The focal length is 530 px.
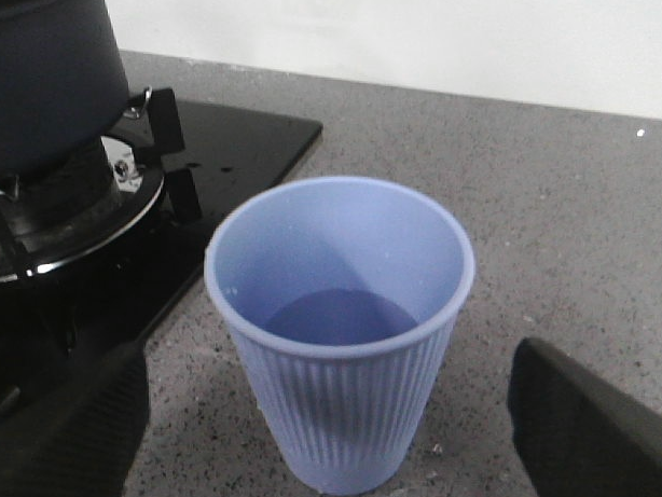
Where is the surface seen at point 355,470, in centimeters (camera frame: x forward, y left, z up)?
(19.3, -0.9, -8.0)

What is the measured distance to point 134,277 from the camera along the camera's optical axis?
0.992 ft

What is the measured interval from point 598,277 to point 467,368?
0.347 feet

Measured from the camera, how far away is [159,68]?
543mm

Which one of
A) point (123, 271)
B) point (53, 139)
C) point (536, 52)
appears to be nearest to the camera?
point (53, 139)

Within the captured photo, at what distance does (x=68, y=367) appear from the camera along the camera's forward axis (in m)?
0.256

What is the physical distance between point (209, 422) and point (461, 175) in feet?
0.811

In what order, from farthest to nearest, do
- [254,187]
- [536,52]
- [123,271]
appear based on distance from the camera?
[536,52]
[254,187]
[123,271]

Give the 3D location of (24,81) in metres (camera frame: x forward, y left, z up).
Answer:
(0.256, 0.148, 0.081)

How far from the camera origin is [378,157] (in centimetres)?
40.5

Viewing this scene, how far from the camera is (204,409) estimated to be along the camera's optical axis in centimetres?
24.3

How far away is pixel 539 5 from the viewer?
0.412 metres

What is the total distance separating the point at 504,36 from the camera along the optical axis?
43.5 cm

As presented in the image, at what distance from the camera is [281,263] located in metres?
0.203

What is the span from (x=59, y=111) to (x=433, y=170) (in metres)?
0.245

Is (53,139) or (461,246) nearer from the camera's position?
(461,246)

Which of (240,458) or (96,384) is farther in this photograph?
(240,458)

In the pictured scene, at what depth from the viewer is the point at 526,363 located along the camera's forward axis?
0.330 ft

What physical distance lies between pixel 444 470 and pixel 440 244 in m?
0.101

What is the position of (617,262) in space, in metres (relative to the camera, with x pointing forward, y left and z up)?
(0.311, -0.168, -0.008)

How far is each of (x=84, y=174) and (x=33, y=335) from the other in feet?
0.370

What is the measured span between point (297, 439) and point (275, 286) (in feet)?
0.183

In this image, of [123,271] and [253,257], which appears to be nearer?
[253,257]
